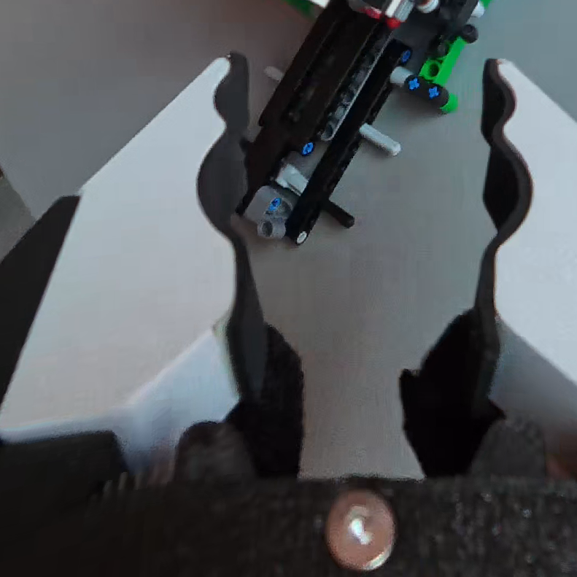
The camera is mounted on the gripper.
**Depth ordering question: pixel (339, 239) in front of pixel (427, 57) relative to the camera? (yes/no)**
No

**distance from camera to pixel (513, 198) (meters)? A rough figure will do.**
0.09 m

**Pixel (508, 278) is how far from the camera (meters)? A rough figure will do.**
0.08 m

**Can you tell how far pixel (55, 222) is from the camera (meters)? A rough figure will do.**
0.09 m

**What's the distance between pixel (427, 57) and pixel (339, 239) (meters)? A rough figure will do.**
0.08 m

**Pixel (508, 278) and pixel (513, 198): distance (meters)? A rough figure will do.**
0.02 m

